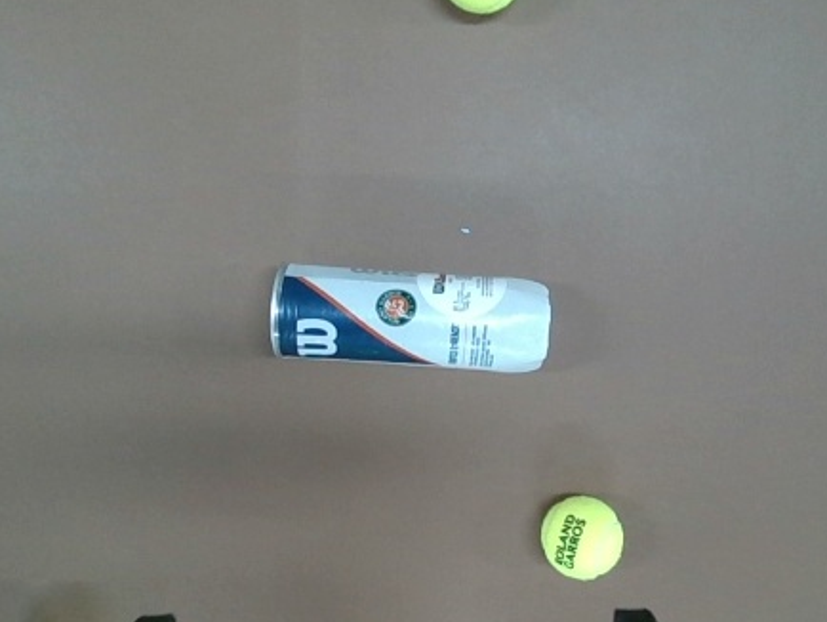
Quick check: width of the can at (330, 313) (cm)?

7 cm

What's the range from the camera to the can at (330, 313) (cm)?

55 cm

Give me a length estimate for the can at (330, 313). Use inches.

8 in

